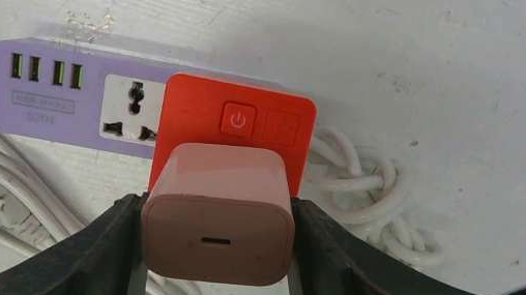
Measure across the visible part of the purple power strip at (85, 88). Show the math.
Real size ≈ 5.1 cm
Edge pixels: (76, 145), (93, 49)
Size in the image = √((93 - 76)² + (145 - 49)²) = 97 px
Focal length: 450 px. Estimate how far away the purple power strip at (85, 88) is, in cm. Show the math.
Distance from the camera = focal length · real size / size in the image = 450 · 5.1 / 97 = 23.7 cm
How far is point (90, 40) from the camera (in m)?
0.26
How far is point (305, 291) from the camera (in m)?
0.10
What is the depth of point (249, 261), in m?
0.12
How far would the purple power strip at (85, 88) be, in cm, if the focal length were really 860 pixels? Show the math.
Distance from the camera = focal length · real size / size in the image = 860 · 5.1 / 97 = 45.2 cm
